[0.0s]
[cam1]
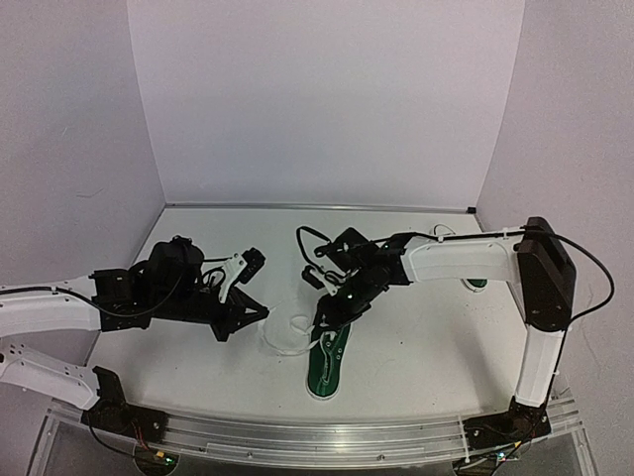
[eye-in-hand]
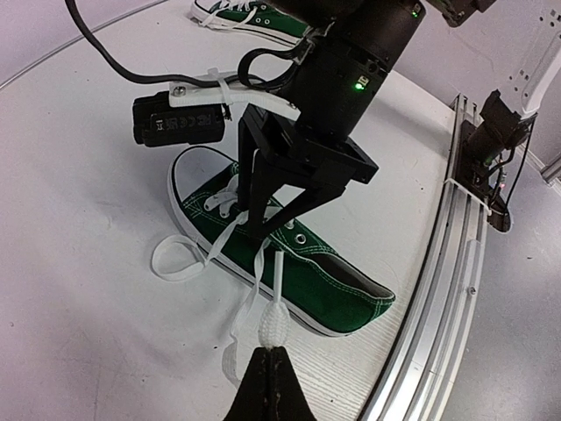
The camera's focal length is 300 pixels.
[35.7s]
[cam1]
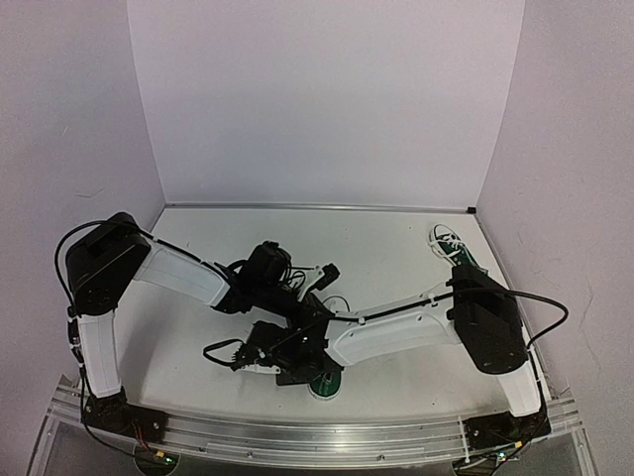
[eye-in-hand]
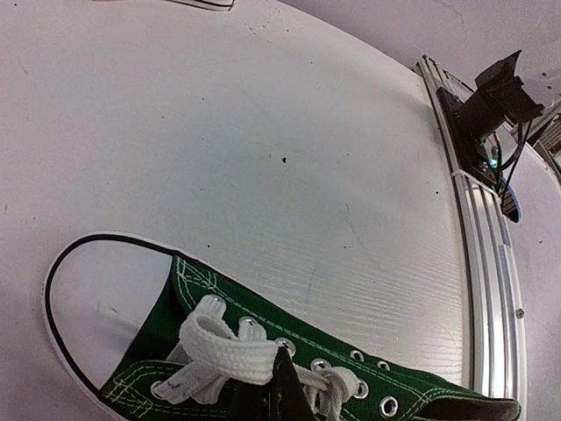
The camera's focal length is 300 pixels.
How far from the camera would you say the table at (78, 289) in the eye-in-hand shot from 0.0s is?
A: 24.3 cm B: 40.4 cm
A
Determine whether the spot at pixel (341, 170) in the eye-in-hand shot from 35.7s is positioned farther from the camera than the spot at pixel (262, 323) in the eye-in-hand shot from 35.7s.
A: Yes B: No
A
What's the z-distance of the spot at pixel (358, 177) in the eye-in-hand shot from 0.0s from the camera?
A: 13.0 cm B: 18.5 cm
B
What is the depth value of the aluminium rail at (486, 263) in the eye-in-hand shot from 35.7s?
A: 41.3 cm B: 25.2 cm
B
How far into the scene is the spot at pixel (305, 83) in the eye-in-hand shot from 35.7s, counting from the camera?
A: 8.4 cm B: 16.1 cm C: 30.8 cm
C
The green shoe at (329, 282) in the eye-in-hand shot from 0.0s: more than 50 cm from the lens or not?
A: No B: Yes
A
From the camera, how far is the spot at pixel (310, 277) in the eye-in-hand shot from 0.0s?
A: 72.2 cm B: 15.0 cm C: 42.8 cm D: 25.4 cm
D
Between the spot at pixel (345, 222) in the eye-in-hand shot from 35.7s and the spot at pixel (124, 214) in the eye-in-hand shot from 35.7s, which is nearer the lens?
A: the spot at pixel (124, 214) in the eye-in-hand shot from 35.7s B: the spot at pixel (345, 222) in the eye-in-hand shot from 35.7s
A
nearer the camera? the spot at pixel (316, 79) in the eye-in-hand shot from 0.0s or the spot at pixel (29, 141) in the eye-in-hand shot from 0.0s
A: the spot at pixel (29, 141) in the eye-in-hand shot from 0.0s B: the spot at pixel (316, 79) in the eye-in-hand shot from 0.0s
B
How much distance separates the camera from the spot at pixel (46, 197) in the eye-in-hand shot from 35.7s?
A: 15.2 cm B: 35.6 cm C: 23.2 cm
A
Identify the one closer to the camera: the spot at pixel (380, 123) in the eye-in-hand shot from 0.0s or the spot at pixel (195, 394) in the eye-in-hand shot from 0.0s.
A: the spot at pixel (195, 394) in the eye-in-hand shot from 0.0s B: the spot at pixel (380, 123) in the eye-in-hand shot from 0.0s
A
